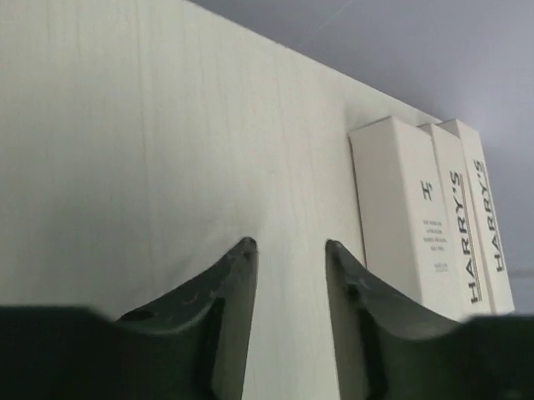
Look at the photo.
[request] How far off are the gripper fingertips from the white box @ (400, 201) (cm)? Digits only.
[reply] 9.7
